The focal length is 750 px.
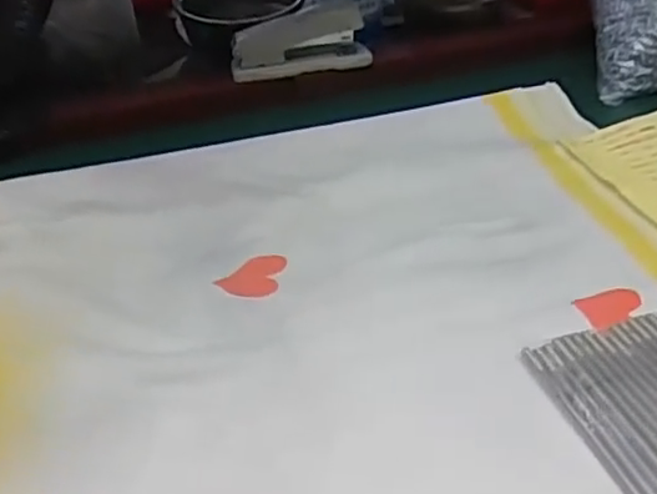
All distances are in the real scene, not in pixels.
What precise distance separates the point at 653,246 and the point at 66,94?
1.595ft

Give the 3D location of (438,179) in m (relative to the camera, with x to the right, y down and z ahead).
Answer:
(0.080, -0.049, 0.548)

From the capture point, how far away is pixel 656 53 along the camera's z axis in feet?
2.093

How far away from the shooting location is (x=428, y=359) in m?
0.410

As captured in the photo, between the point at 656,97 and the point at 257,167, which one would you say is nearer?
the point at 257,167

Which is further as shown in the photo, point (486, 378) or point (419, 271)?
point (419, 271)

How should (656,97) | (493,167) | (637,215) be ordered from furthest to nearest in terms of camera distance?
(656,97) → (493,167) → (637,215)

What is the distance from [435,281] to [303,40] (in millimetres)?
295

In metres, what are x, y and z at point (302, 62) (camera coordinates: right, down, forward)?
(-0.023, -0.164, 0.670)

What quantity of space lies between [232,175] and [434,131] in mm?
165

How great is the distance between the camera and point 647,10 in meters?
0.643

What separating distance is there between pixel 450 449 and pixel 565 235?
18.8 cm

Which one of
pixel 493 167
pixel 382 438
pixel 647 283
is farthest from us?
pixel 493 167

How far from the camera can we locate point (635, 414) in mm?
361

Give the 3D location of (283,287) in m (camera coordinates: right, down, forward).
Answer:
(-0.028, 0.025, 0.466)

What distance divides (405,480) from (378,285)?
0.461 ft

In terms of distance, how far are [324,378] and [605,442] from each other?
0.142 m

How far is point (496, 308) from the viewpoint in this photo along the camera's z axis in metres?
0.440

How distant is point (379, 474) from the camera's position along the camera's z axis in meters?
0.354

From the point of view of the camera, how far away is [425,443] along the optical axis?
1.205 feet

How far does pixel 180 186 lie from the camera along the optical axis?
0.565 meters

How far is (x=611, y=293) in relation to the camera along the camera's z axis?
1.464ft

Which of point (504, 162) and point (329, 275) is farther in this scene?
point (504, 162)
